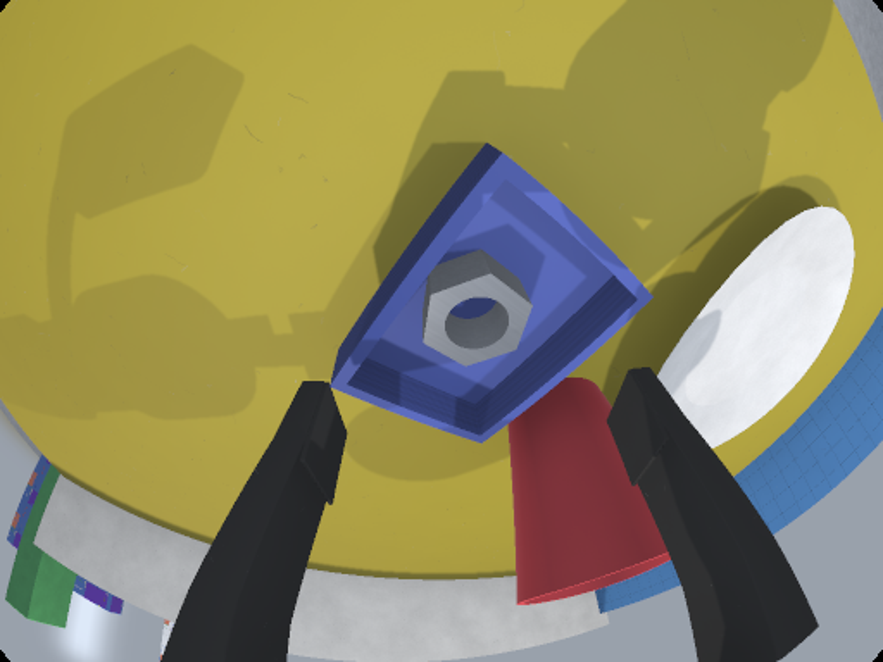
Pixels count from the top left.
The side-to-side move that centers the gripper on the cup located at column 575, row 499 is 3.6 cm right.
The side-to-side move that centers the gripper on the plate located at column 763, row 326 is 18.6 cm right.
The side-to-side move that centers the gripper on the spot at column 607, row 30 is 3.9 cm right.
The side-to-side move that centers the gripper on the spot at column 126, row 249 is 14.3 cm left.
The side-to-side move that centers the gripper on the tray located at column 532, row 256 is 1.9 cm right.
